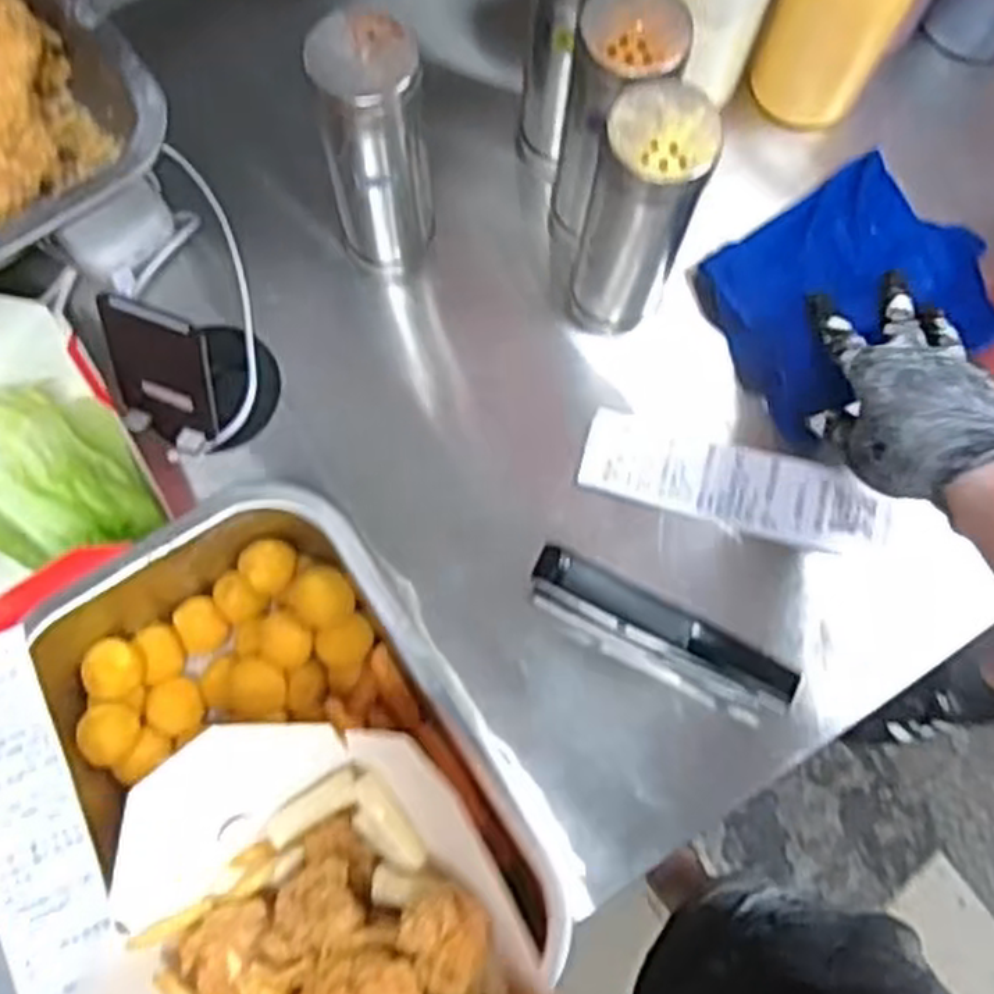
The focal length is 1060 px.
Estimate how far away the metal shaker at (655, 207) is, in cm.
64.7
